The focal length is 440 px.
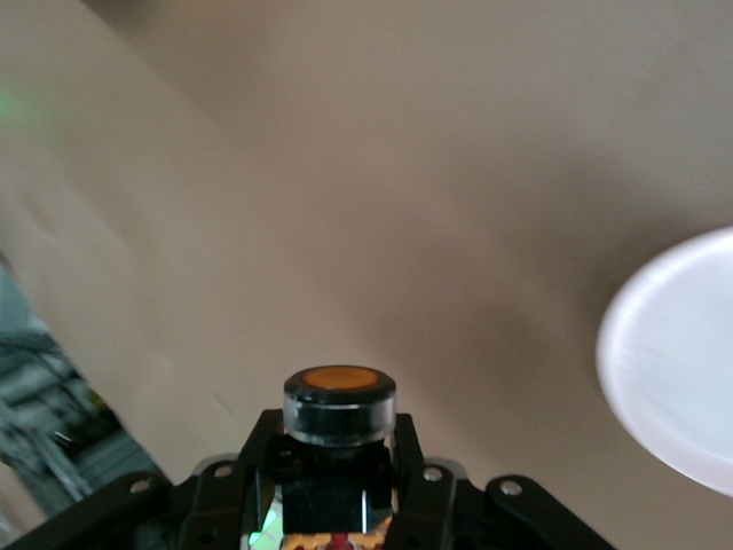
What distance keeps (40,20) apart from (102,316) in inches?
15.43

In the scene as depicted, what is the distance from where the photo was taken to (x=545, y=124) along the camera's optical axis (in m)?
0.301

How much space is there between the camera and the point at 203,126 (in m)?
0.454

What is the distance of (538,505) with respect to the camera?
0.102m

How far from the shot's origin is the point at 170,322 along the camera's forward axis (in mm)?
579

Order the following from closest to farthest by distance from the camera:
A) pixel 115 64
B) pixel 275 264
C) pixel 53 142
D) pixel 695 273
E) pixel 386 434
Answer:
pixel 386 434
pixel 695 273
pixel 275 264
pixel 115 64
pixel 53 142

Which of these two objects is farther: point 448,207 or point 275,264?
point 275,264

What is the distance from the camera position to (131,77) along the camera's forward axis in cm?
48.4

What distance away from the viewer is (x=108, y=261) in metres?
0.610

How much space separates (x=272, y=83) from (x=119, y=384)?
550 mm

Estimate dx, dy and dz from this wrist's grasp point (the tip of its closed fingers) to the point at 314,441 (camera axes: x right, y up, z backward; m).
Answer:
(-0.007, 0.007, 0.022)

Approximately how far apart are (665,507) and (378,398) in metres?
0.322

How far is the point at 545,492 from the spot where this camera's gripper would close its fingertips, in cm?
7.8

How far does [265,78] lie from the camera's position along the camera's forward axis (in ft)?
1.314

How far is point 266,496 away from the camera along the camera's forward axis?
0.133 meters

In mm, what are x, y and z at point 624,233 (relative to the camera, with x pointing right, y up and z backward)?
(172, 29, -296)

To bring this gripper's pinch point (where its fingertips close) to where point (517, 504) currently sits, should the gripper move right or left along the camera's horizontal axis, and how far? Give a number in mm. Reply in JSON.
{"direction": "right", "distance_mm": 45}

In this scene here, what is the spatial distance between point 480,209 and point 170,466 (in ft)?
2.086

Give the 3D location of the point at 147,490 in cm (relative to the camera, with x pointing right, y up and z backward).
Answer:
(-5.4, -5.2, -10.7)

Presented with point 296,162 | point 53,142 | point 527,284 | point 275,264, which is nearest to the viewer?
point 527,284

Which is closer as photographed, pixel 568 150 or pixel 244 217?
pixel 568 150

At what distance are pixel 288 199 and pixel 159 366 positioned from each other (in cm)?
35.4

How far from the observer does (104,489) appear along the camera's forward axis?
0.108 m

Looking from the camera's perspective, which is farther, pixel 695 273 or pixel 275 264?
pixel 275 264

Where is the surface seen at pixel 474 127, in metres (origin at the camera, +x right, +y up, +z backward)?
(0.077, 0.109, -0.324)

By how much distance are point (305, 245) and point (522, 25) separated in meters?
0.256

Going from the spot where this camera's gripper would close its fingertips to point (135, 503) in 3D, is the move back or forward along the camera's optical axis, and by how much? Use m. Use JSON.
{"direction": "back", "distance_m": 0.062}
